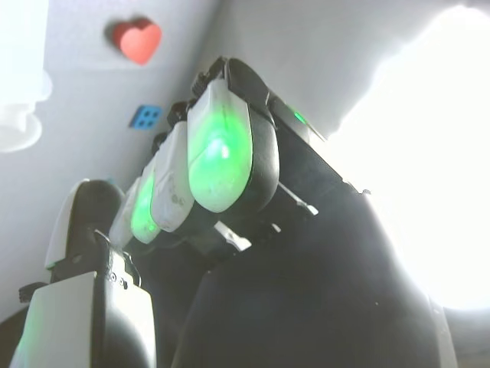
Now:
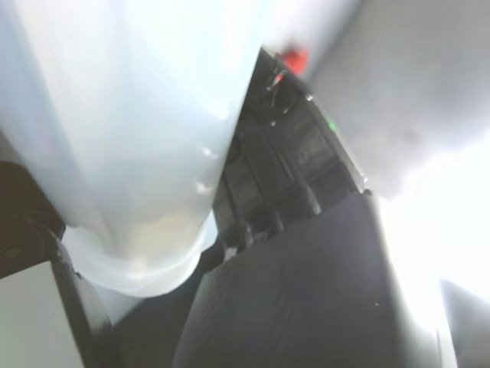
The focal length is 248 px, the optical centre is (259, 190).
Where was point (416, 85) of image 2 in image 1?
[282, 75]
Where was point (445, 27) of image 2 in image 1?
[295, 27]
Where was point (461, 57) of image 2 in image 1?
[310, 51]
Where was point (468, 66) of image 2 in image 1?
[317, 59]
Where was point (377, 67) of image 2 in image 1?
[250, 59]
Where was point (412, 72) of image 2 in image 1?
[277, 64]
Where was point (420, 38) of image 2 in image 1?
[278, 36]
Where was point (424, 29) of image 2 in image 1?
[280, 29]
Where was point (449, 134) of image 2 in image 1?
[315, 118]
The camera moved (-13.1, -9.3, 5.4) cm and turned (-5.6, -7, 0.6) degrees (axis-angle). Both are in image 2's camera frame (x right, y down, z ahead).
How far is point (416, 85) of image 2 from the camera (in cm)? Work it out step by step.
Same point in image 1: (282, 75)
Lens distortion: small
Without the rotation = (282, 75) rotated by (5.6, 7, -0.6) degrees = (314, 41)
Disparity in x = 314 - 416 = -102 px
Pixels from centre = 314 - 259 = 55 px
Depth = (focal length · move right - pixels from centre · move ahead) / disparity = (248 · (-13.1) - 55 · 5.4) / (-102) = (-3248.8 - 297) / (-102) = -3545.8 / (-102) = 34.8 cm
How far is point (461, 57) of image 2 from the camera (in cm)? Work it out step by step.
Same point in image 1: (310, 51)
Lens distortion: small
Without the rotation = (310, 51) rotated by (5.6, 7, -0.6) degrees = (345, 11)
Disparity in x = 345 - 461 = -116 px
Pixels from centre = 345 - 259 = 86 px
Depth = (focal length · move right - pixels from centre · move ahead) / disparity = (248 · (-13.1) - 86 · 5.4) / (-116) = (-3248.8 - 464.4) / (-116) = -3713.2 / (-116) = 32.0 cm
